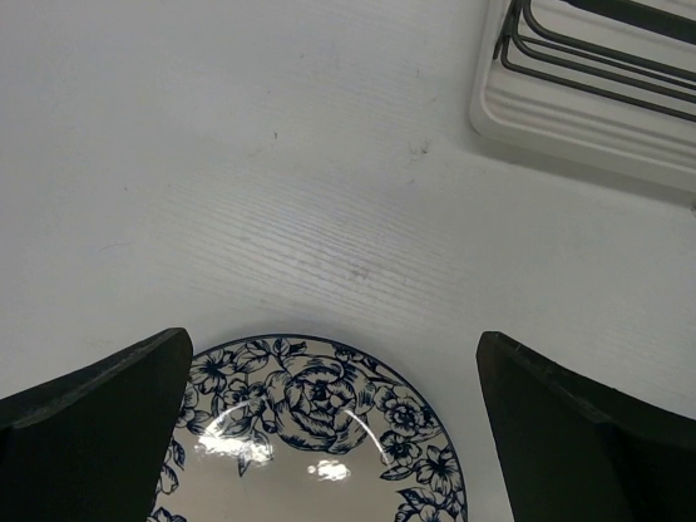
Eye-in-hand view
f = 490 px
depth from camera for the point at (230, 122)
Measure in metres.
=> Relative to the camera, the point at (230, 122) sits at a depth of 0.310 metres.
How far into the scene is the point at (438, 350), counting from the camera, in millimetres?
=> From where the picture was taken, the point at (438, 350) is about 305 millimetres away.
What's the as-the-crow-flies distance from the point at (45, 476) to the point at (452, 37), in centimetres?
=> As the crow flies, the point at (45, 476) to the point at (452, 37) is 32.6 centimetres.
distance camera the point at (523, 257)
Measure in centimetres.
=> The distance from the camera to the point at (523, 257) is 31.4 centimetres.
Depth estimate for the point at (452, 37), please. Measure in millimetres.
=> The depth of the point at (452, 37) is 322 millimetres.
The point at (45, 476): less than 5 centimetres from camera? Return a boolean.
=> false
